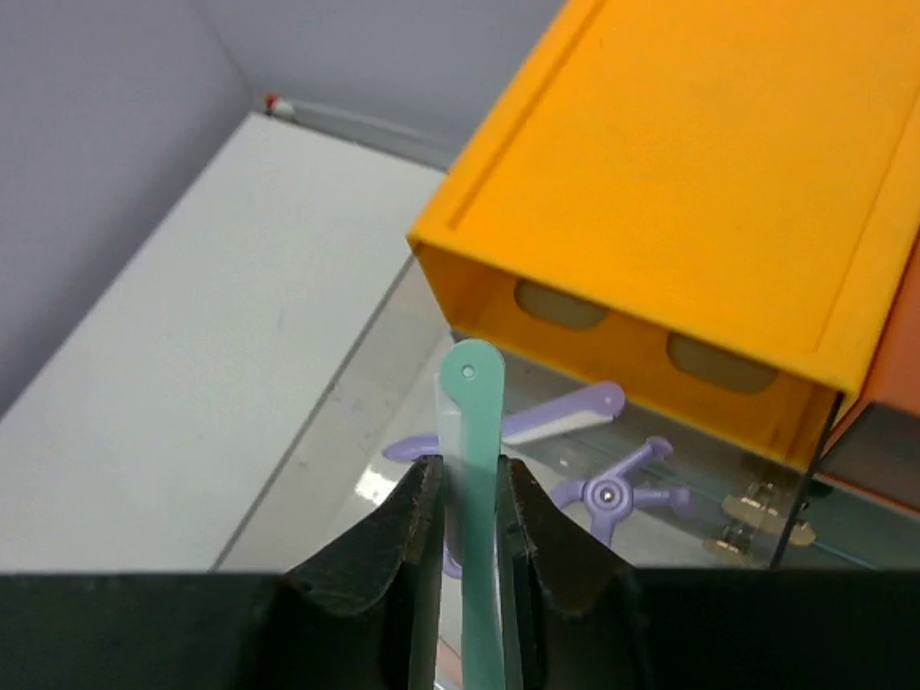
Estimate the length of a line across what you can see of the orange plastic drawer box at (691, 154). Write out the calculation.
Real size ~ 16.2 cm
Opposite edges: (512, 83), (913, 243)
Size in pixels = sqrt((913 - 512)**2 + (243 - 83)**2) = 432 px
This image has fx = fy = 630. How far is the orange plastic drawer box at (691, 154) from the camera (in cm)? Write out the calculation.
Depth = focal length * real size / size in pixels = 630 * 16.2 / 432 = 23.6 cm
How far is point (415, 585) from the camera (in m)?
0.079
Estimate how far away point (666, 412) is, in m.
0.265
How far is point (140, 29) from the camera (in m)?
0.567
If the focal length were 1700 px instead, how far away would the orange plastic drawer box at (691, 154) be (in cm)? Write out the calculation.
Depth = focal length * real size / size in pixels = 1700 * 16.2 / 432 = 63.8 cm
